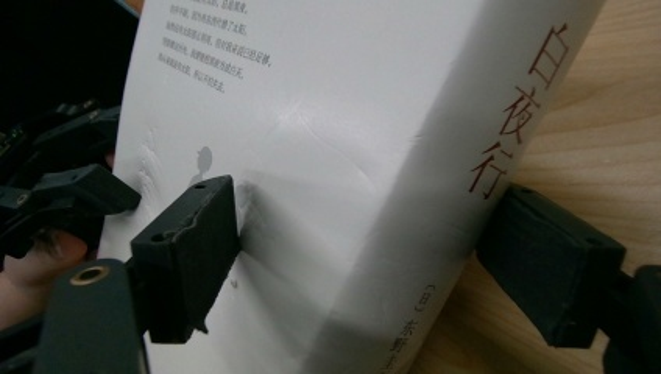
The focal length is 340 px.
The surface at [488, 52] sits 0.062 meters from the camera.
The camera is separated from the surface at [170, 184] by 0.124 meters.
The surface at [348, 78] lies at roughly 0.076 meters from the camera.
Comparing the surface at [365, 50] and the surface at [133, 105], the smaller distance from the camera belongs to the surface at [365, 50].
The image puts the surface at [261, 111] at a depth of 0.093 meters.
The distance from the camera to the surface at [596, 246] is 0.062 meters.
